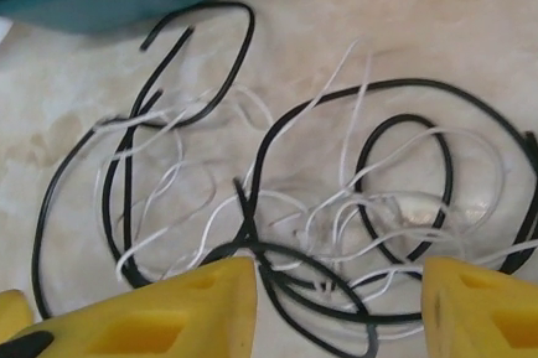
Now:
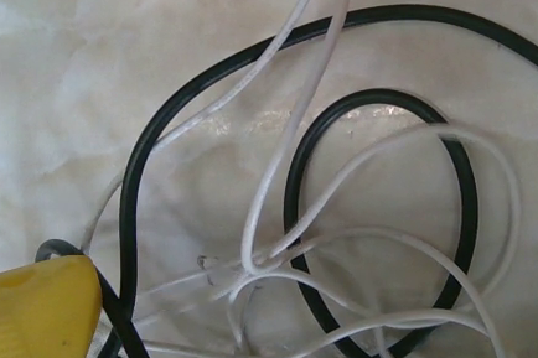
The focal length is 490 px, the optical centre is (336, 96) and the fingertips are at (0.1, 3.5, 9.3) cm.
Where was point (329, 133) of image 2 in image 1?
[385, 133]
